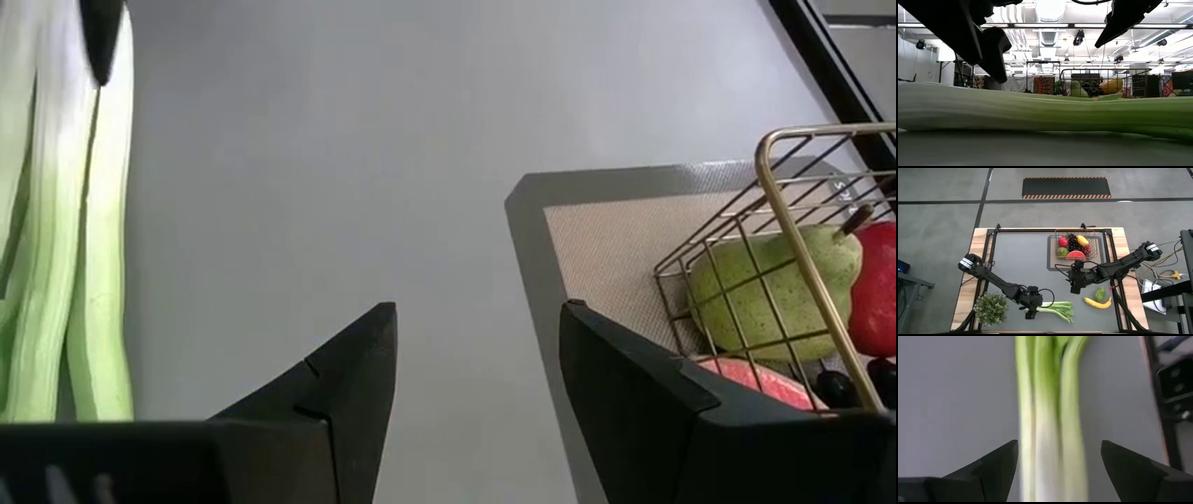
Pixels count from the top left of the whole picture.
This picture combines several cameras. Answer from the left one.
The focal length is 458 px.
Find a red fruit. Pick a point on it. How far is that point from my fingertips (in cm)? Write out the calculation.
Where the fingertips would meet: at (489, 329), depth ≈ 10.9 cm
Red fruit: at (875, 286), depth ≈ 25.0 cm
Forward = object depth - fingertip depth = 25.0 - 10.9 = 14.1 cm
Right of the fingertips ≈ 22.8 cm
Down from the fingertips ≈ 0.1 cm
Straight-line distance = √(forward² + right² + down²) = √(14.1² + 22.8² + 0.1²) = 26.8 cm
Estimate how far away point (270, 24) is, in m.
0.317
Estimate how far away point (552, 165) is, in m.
0.317
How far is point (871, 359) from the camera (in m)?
0.275
